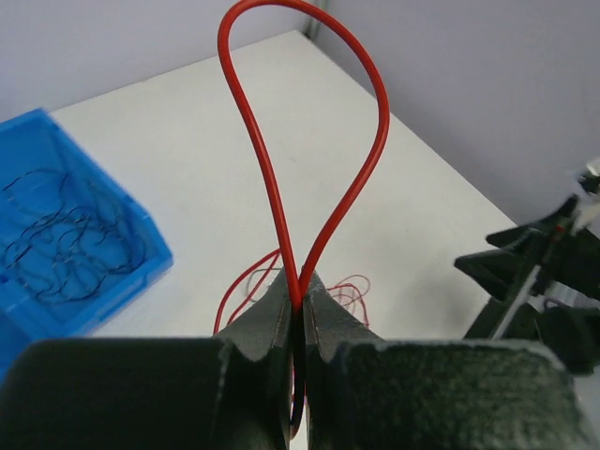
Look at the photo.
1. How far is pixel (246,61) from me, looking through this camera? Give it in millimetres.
It's about 768mm away.
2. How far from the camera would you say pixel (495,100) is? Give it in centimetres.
It's 70.1cm away.
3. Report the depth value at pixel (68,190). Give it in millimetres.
Depth: 518mm.
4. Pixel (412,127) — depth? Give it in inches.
Roughly 33.5in from the viewpoint.
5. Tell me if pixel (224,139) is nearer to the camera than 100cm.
yes
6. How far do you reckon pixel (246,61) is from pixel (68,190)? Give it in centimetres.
I'd say 44.4cm.
